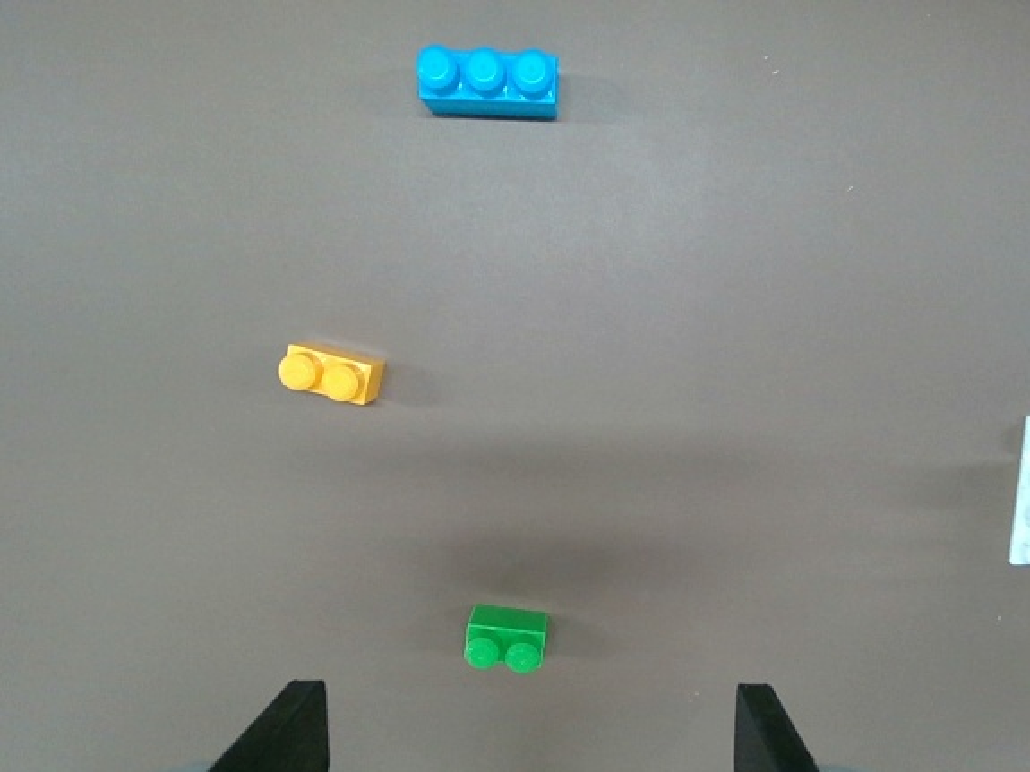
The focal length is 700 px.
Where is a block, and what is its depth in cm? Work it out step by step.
Position in the image: (484, 81)
Edges: (417, 79), (557, 85)
Size in pixels = sqrt((557 - 417)**2 + (85 - 79)**2) = 140 px
True size ~ 9.4 cm
Depth = focal length * true size / size in pixels = 700 * 9.4 / 140 = 47.0 cm
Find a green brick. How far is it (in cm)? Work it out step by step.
Position in the image: (504, 634)
Edges: (465, 635), (544, 644)
Size in pixels = sqrt((544 - 465)**2 + (644 - 635)**2) = 80 px
True size ~ 6.2 cm
Depth = focal length * true size / size in pixels = 700 * 6.2 / 80 = 54.2 cm
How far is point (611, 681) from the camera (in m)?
0.606
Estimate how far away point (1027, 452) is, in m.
0.554
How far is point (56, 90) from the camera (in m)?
0.503
